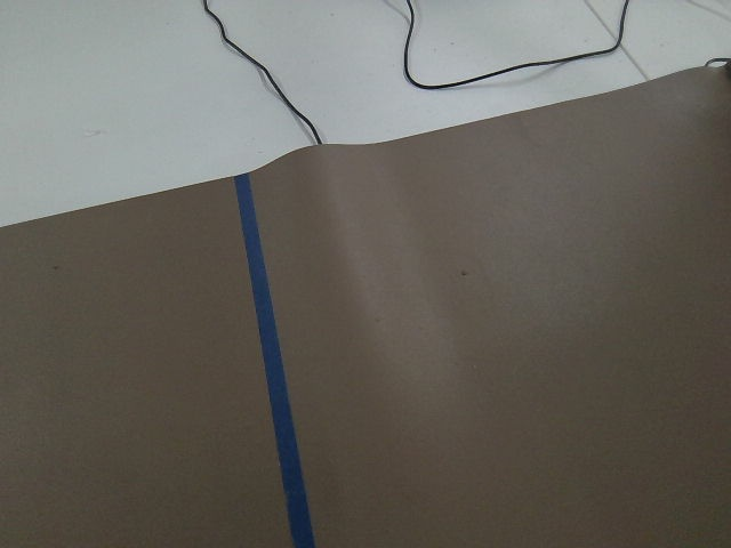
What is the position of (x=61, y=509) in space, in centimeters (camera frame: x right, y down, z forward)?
(-15.0, 11.4, 25.9)

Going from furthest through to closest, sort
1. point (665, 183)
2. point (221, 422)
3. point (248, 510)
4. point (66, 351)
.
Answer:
1. point (665, 183)
2. point (66, 351)
3. point (221, 422)
4. point (248, 510)

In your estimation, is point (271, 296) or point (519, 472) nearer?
point (519, 472)

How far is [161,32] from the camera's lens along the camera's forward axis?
0.62 meters

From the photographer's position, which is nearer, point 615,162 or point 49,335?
point 49,335

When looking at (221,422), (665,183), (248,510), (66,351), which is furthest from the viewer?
(665,183)

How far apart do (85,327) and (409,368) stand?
190 millimetres

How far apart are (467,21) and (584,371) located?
0.47 meters

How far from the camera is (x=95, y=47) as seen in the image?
61.1 centimetres

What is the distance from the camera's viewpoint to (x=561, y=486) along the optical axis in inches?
9.94

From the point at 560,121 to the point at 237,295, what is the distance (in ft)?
0.82

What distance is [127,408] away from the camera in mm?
284

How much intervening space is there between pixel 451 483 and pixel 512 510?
3.0 centimetres

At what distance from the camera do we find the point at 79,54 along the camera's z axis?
60.6 cm

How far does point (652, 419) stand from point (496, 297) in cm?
10.0

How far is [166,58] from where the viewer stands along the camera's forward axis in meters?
0.60

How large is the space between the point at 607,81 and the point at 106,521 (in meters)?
0.57

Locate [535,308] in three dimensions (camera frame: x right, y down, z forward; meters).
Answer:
(0.096, 0.018, 0.300)

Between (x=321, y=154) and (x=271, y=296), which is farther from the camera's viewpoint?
(x=321, y=154)

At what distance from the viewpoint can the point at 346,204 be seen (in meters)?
0.34

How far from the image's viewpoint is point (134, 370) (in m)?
0.29

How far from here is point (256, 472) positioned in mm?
264

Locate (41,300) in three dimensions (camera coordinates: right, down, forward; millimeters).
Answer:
(-196, 14, 321)
